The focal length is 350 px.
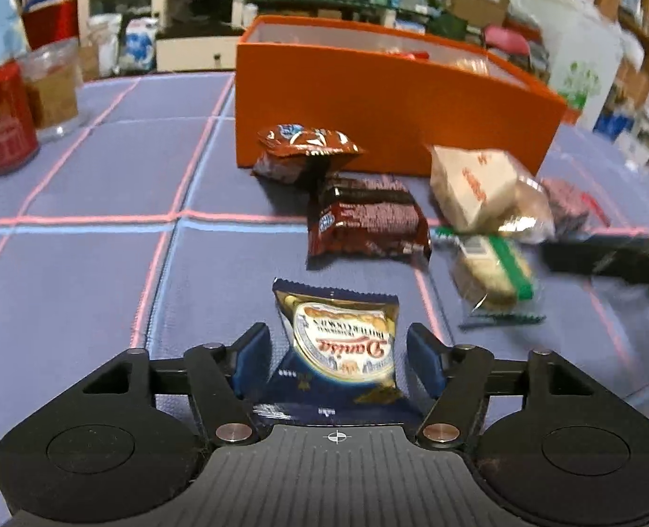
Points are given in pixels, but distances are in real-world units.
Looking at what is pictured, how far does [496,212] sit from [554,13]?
2.003 m

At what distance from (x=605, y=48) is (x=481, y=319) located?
87.37 inches

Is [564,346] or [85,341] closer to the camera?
[85,341]

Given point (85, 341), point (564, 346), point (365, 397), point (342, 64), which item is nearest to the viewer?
point (365, 397)

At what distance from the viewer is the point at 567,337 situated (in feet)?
0.615

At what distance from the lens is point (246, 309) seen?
0.183 metres

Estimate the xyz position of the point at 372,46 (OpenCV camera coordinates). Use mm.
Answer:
(53, -249, 346)

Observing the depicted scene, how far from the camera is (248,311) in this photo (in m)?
0.182

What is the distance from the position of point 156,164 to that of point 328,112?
0.496 feet

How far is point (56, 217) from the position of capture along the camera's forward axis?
0.213m

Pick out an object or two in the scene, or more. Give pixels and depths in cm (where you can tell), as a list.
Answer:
- blue checked tablecloth (73, 272): 18.2 cm
- glass cup (50, 88)
- open orange box (381, 112): 24.5 cm
- tan wrapped pack (468, 187): 22.0 cm
- green-banded clear cracker pack (492, 270)
- red can (2, 117)

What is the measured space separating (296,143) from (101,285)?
5.78 inches

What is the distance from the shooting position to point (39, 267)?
0.179m

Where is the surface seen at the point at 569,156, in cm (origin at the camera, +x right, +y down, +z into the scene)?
(35.8, -15.3, 40.7)

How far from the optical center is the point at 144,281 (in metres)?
0.186

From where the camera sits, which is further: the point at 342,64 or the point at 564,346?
the point at 342,64

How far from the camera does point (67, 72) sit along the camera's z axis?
263 mm

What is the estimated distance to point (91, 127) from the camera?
31.3 cm
